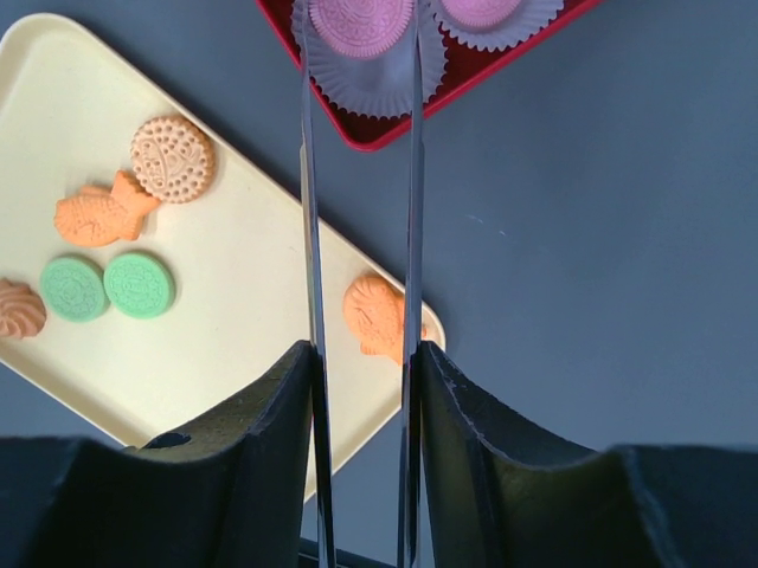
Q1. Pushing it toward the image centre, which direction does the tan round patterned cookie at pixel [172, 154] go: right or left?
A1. right

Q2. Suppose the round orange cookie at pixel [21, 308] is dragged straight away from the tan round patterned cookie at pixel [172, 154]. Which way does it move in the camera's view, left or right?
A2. left

